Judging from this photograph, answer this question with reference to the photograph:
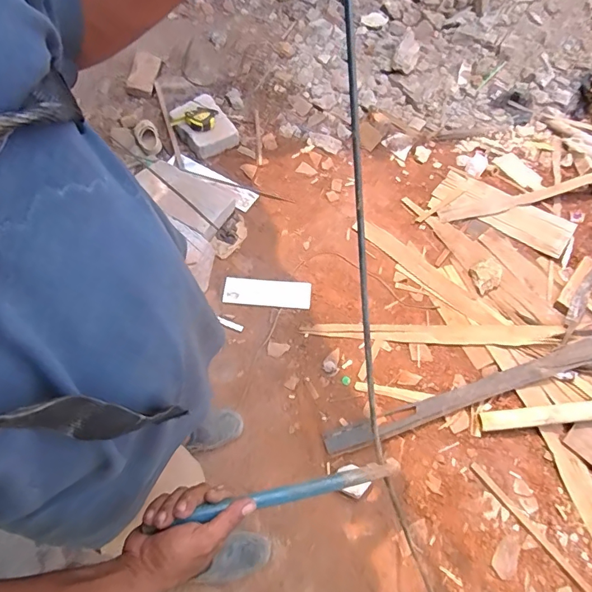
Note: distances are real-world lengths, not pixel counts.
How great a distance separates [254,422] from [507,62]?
2.011 metres

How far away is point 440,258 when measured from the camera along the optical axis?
5.298 ft

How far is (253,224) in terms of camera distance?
5.424 feet

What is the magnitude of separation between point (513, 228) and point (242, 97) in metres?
1.266

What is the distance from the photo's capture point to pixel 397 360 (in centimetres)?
144.7

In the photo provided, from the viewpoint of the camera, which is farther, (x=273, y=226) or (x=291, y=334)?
(x=273, y=226)

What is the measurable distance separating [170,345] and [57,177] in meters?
0.178

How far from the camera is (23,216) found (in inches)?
8.78

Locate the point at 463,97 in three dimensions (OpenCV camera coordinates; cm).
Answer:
(75.9, -90.1, 202.5)

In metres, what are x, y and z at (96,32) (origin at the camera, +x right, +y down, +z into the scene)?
(-0.171, -0.226, 0.383)

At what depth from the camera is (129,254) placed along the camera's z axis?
0.318m

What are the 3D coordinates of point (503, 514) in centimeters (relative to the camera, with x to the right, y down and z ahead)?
(59.0, 62.0, 126.9)

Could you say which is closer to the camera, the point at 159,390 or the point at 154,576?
the point at 159,390

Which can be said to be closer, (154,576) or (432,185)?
(154,576)

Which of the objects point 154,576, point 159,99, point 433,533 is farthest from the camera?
point 159,99

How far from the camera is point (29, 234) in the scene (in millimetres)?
227

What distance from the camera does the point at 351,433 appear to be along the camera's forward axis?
1.321m

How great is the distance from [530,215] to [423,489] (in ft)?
3.566

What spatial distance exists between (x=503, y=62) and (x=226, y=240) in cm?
157.7

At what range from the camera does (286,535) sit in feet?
3.916

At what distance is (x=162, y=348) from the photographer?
1.216 ft

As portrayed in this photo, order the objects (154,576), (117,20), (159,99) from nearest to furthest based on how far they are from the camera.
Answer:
1. (117,20)
2. (154,576)
3. (159,99)

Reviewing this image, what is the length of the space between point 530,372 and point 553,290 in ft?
1.106
